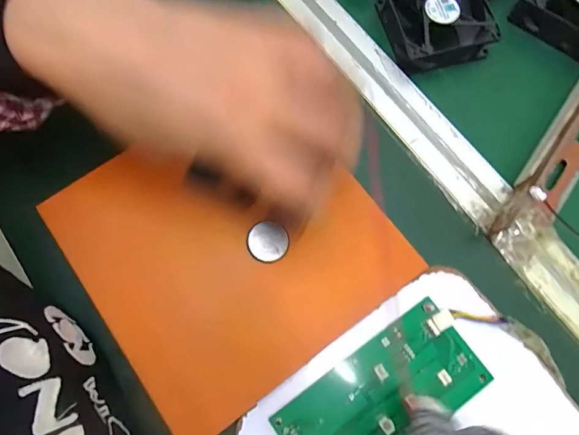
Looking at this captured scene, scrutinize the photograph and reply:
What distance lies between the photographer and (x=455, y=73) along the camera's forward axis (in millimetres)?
386

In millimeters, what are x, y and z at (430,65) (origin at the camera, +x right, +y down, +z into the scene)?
(119, -130, 346)

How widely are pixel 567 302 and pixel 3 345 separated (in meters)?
0.364

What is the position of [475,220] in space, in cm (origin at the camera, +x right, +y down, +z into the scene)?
(14.2, 0.2, 31.6)

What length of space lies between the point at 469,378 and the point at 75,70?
11.28 inches

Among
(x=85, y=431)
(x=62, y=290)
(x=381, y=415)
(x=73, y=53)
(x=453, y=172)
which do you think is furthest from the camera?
(x=453, y=172)

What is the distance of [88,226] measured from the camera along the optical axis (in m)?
0.281

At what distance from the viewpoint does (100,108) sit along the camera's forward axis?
179mm

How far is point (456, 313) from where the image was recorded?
0.276 meters

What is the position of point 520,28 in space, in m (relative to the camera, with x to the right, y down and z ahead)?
(0.205, -0.169, 0.367)

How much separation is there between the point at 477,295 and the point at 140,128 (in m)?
0.243

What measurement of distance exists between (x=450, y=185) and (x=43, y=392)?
0.305 meters

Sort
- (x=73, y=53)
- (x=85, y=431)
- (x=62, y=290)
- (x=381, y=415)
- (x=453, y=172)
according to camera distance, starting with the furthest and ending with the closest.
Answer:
(x=453, y=172) > (x=62, y=290) > (x=381, y=415) > (x=85, y=431) > (x=73, y=53)

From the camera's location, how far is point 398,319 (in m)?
0.278

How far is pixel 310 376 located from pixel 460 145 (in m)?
0.216

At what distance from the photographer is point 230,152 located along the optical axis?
0.646 feet

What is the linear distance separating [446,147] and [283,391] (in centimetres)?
22.8

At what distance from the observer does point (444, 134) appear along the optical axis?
334 millimetres

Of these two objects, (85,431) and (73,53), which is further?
(85,431)

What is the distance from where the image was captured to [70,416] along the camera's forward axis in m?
0.201

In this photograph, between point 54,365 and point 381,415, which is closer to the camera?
point 54,365

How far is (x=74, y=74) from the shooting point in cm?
16.6
